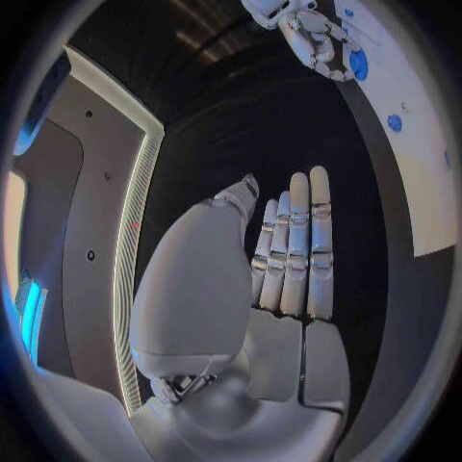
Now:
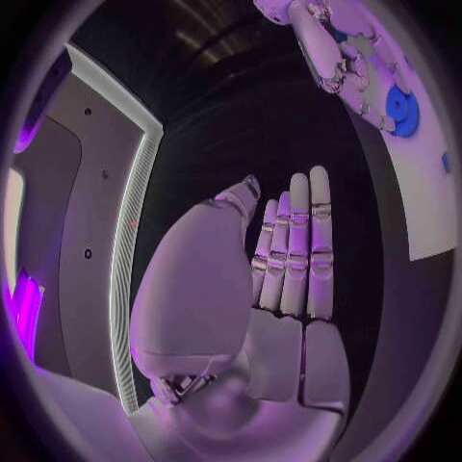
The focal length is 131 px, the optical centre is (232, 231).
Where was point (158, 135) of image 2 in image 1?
[159, 135]
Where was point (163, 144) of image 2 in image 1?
[164, 145]
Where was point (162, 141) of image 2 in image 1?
[163, 142]
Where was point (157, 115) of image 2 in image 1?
[157, 116]
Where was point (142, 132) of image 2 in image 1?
[144, 133]
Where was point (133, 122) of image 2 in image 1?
[133, 123]
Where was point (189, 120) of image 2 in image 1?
[189, 120]
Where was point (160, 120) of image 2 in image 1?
[161, 121]
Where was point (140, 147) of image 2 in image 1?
[141, 148]
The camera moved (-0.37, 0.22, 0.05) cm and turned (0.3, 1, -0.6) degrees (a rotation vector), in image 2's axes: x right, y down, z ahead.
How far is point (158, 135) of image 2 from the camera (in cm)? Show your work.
Same point in image 1: (159, 135)
Lens distortion: too large to triangulate
Estimated depth ≈ 135.4 cm
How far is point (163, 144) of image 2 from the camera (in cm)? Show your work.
Same point in image 1: (164, 145)
Lens distortion: too large to triangulate
Estimated depth ≈ 131.8 cm
